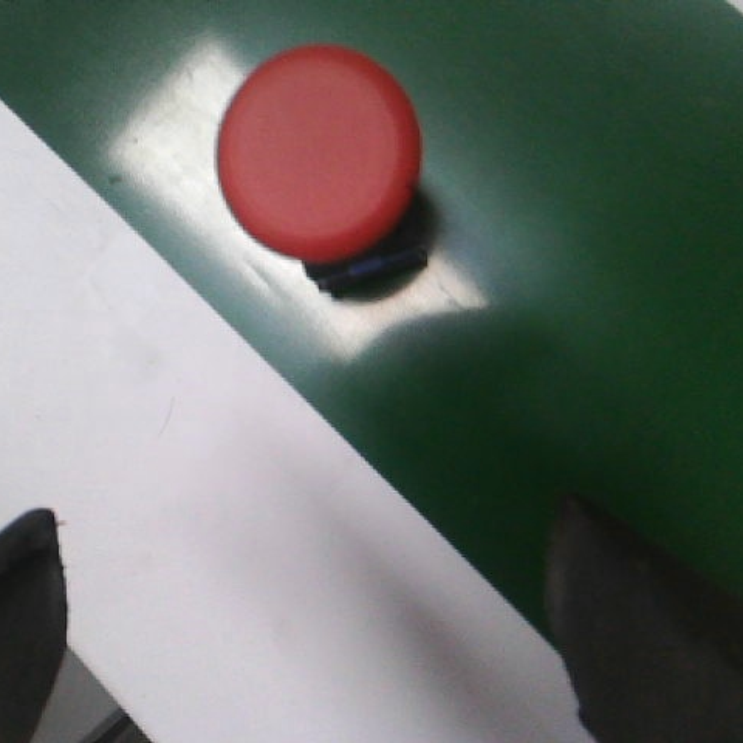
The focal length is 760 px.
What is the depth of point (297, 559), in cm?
28.4
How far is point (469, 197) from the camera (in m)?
0.207
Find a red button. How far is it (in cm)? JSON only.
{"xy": [318, 143], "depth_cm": 14.0}
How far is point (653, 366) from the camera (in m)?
0.200
